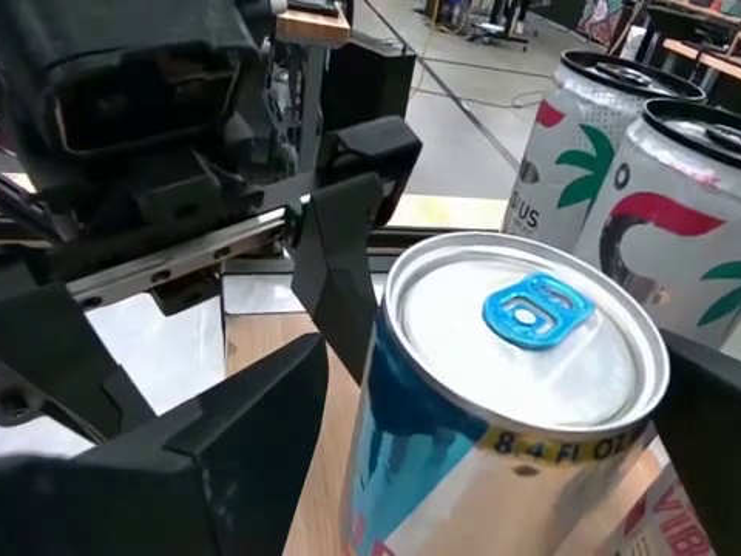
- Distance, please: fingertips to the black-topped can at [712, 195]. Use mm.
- about 73 mm
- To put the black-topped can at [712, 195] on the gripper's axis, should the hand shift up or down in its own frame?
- up
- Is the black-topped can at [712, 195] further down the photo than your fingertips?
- no
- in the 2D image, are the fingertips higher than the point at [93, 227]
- no
